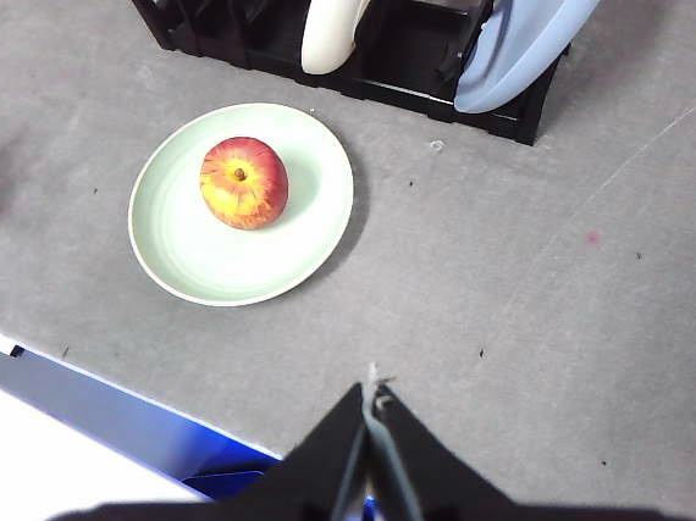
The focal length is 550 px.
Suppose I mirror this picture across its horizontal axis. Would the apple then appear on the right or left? left
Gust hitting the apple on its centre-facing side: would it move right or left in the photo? left
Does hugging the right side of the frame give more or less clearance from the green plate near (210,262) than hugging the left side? more
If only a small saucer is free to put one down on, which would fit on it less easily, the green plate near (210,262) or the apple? the green plate
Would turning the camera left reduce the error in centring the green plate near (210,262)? yes
